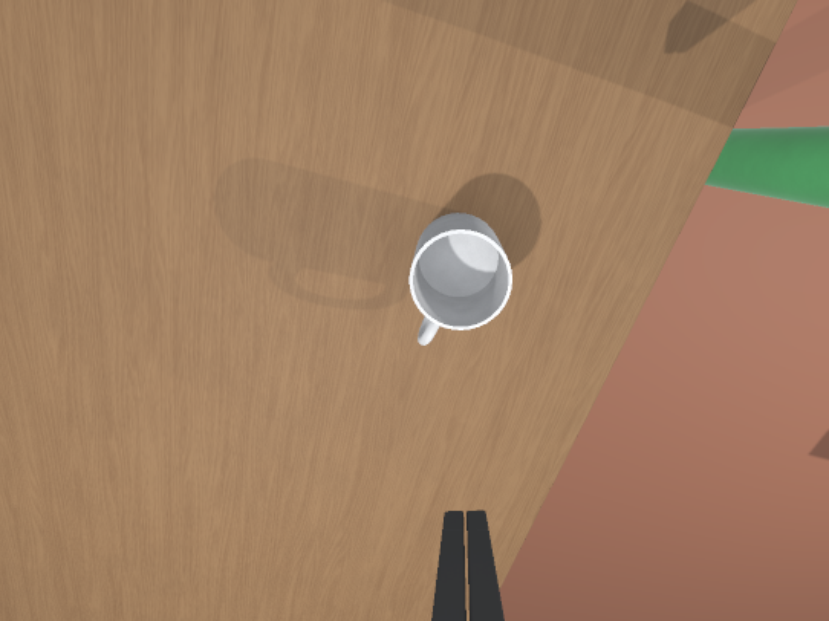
* **pixel <609, 210> up/down offset (gripper frame):** Up: 3.0 centimeters.
* **delta to pixel <439, 81> (gripper frame):** Left: 1.5 centimeters, up: 13.3 centimeters and forward: 34.7 centimeters.
* **pixel <340, 2> vertical offset from gripper line, end-effector frame:** Up: 18.5 centimeters.
* **TCP lateral offset to pixel <340, 2>:** Left: 9.0 centimeters.
* **end effector tip to the mug at <459, 274> distance:** 34.0 centimeters.
* **pixel <609, 210> L-R distance from jaws:** Right: 14.4 centimeters.
